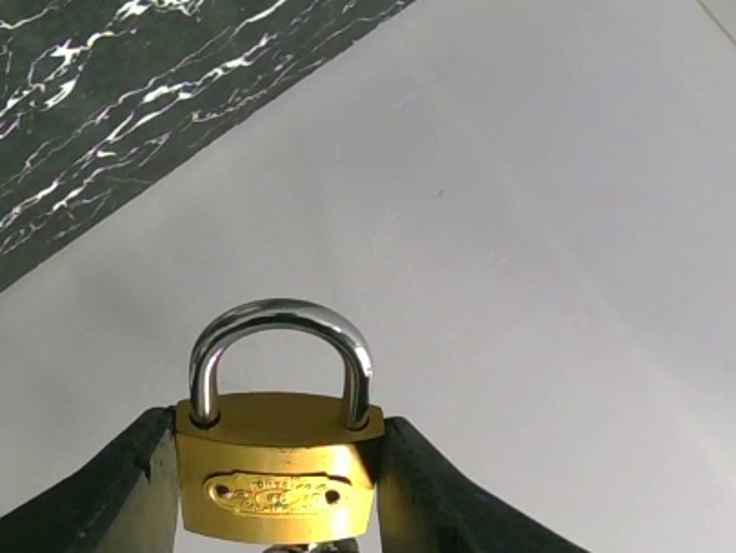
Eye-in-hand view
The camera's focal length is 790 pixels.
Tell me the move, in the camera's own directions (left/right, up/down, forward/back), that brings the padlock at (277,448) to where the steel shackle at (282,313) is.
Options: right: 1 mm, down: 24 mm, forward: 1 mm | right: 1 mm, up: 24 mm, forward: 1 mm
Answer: right: 1 mm, up: 24 mm, forward: 1 mm
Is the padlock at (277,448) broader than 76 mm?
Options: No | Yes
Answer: No
